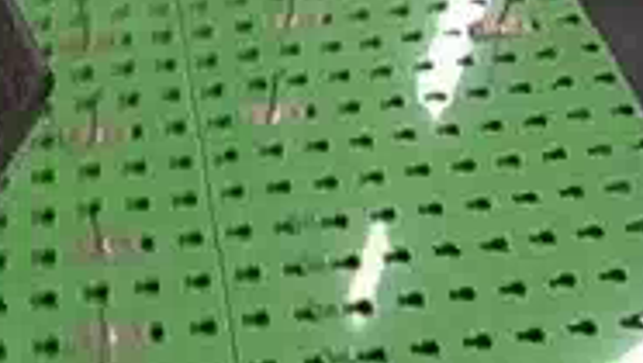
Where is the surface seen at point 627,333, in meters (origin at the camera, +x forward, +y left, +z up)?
(0.735, -0.276, -0.141)

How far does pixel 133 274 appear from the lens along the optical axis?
71.2 centimetres

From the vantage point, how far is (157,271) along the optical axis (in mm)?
717

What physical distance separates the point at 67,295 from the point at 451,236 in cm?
38.5

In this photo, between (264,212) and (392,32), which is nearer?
(264,212)

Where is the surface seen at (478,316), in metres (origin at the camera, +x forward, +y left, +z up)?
(0.729, -0.143, -0.127)

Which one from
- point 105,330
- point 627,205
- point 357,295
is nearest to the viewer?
point 105,330

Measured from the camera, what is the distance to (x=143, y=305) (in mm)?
693

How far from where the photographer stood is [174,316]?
2.264 feet

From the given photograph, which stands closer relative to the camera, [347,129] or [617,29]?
[347,129]

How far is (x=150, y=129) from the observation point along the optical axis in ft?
2.705

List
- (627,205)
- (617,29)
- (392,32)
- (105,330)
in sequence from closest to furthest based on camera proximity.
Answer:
(105,330)
(627,205)
(392,32)
(617,29)

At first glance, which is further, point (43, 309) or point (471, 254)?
point (471, 254)

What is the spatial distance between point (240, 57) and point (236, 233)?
0.804 ft

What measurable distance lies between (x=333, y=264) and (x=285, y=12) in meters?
0.367

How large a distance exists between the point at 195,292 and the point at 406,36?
0.434m

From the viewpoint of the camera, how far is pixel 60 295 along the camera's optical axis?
27.10 inches

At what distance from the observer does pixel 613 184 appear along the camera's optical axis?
84.3 cm

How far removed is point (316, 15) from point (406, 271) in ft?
1.226

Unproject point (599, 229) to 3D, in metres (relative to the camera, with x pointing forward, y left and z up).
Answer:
(0.808, -0.274, -0.050)

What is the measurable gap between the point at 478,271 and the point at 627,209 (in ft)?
0.591

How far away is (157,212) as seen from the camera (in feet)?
2.487

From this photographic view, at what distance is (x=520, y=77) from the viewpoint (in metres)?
0.924
